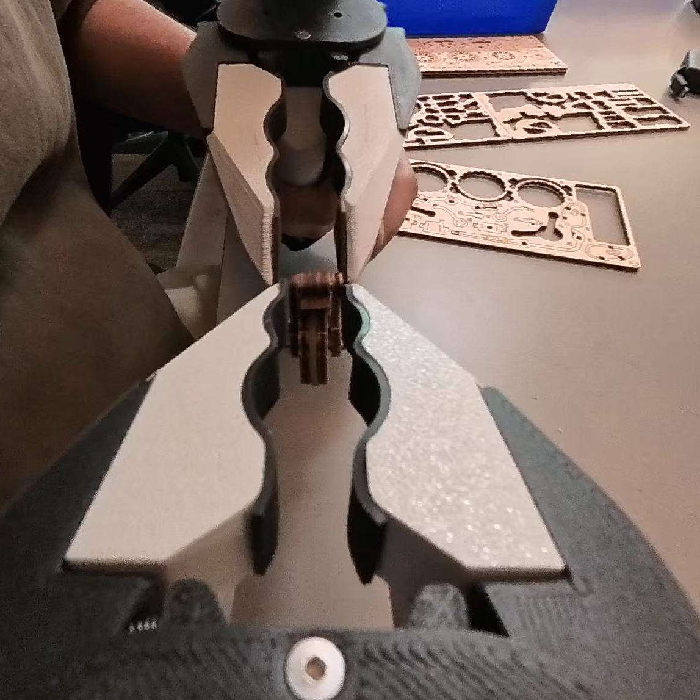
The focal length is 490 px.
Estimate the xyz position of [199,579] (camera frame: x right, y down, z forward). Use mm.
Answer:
(-21, 31, 66)

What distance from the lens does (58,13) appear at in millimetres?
294

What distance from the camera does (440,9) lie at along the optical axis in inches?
21.42

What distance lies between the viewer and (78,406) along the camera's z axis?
0.208 meters

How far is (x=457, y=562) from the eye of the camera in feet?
0.217

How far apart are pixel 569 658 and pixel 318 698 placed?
0.028 m

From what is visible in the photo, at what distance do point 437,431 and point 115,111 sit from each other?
1.296 feet

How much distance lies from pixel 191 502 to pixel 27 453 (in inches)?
6.08

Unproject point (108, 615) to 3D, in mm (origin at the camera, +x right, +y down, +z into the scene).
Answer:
(-29, 31, 57)

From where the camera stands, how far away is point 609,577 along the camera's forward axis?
0.066 metres

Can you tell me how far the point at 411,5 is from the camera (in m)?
0.535

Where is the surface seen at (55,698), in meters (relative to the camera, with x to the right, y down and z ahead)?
(-0.029, 0.034, 0.047)

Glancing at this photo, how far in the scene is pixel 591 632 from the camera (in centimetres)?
6.0

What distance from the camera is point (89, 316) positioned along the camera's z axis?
0.766 feet

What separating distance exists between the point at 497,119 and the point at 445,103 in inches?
1.95

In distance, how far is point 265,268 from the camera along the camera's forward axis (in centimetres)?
15.3
